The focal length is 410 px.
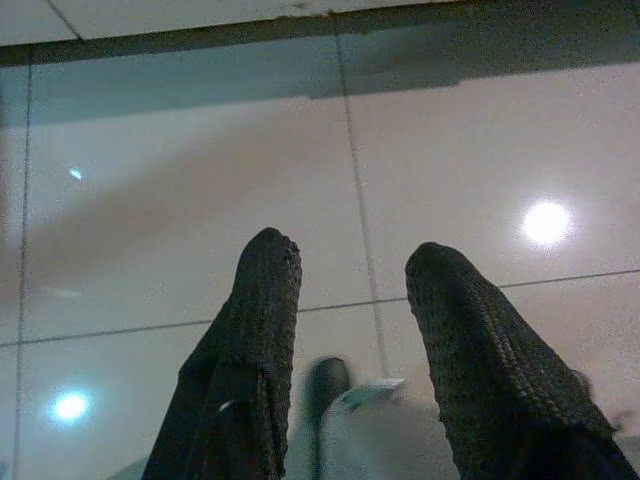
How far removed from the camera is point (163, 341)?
2.086ft

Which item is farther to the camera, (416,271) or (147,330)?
(147,330)

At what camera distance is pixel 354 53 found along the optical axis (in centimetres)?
74.1

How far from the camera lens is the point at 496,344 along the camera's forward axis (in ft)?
0.219

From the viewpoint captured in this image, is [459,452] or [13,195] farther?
[13,195]

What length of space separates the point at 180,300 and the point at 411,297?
1.987 ft

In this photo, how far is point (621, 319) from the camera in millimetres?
643

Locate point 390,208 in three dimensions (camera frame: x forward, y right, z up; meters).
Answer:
(0.676, 0.111, 0.051)

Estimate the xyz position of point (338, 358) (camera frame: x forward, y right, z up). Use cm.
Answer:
(63.5, 2.3, -18.6)

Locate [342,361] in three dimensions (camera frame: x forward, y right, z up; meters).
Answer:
(0.633, 0.029, -0.190)

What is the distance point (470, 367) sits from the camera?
0.070 meters

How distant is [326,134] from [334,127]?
0.019 m

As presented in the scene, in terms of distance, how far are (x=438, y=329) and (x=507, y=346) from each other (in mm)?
19

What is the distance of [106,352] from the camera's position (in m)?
0.633

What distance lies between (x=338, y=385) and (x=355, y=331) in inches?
3.38

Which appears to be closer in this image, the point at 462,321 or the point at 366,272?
the point at 462,321

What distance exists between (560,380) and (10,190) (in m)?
0.836

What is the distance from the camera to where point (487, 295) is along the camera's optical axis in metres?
0.075

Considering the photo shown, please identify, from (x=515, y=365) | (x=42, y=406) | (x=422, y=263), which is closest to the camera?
(x=515, y=365)

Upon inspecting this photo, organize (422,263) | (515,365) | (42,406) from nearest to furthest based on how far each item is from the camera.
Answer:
(515,365)
(422,263)
(42,406)

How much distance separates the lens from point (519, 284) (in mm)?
657

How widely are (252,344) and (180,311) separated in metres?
0.625

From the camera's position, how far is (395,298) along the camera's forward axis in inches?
25.95
